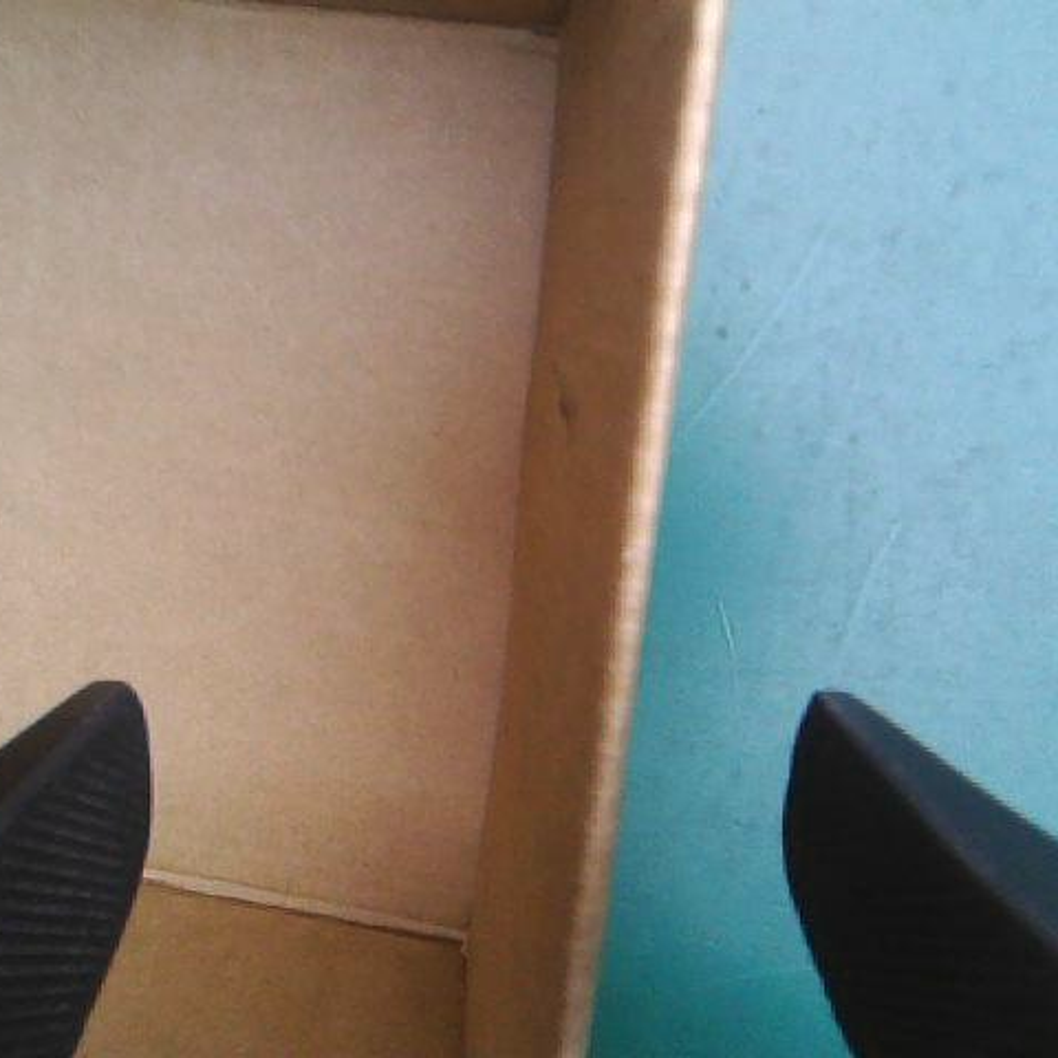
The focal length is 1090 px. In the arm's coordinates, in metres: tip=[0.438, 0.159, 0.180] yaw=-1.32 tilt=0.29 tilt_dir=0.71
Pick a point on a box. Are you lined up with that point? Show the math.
Box: pixel (219, 347)
Going straight down, the gripper lands at: (519, 616)
Offset right in the image ≈ -0.062 m
Offset up in the image ≈ 0.048 m
Image right, in the arm's axes = (cos(yaw), sin(yaw)) = (cos(-1.32), sin(-1.32)) = (0.248, -0.969)
Image up, in the arm's axes = (-sin(yaw), cos(yaw)) = (0.969, 0.248)
Move = offset right * image right + offset up * image up = -0.062 * (0.248, -0.969) + 0.048 * (0.969, 0.248) = (0.031, 0.072) m
New position = tip + move = (0.438, 0.159) + (0.031, 0.072) = (0.469, 0.231) m
Length of the move = sqrt(0.031^2 + 0.072^2) = 0.078 m
Lined up (within 0.02 m)? 0.078 >= 0.02, so no
